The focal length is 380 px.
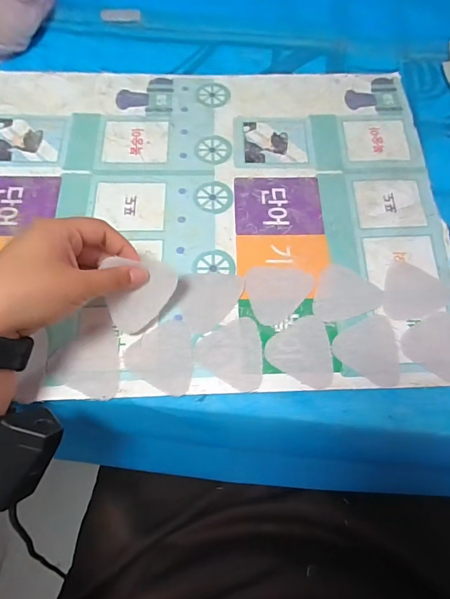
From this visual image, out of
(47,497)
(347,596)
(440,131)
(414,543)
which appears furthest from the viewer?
(47,497)

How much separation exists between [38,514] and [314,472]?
2.540 ft

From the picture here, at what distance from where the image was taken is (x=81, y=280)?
279mm

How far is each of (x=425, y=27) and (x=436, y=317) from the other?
40.9 cm

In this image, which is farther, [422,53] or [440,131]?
[422,53]

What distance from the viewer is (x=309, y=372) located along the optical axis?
308mm

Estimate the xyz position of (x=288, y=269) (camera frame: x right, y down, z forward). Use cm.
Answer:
(6.2, -2.4, 36.1)

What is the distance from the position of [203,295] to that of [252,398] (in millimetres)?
105

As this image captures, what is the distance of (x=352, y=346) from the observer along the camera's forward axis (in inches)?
12.54

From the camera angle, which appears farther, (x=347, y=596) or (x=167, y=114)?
(x=167, y=114)

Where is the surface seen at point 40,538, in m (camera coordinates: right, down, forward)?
(-0.417, 0.546, 0.812)

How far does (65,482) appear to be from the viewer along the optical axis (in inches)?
34.42

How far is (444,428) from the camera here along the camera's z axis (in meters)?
0.282

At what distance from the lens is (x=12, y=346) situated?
26.5 cm

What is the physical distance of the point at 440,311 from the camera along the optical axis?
0.333 metres

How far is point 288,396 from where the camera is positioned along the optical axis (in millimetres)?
299

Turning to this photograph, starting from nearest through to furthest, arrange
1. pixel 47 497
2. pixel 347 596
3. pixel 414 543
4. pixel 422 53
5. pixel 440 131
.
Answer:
1. pixel 347 596
2. pixel 414 543
3. pixel 440 131
4. pixel 422 53
5. pixel 47 497

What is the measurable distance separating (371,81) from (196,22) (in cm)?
23.5

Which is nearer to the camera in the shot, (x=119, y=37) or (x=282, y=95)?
(x=282, y=95)

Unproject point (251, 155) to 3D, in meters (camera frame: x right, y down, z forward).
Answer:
(0.031, -0.146, 0.435)

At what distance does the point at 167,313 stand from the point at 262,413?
0.398 feet

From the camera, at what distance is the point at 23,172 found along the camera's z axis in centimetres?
42.8

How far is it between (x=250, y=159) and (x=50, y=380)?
297mm
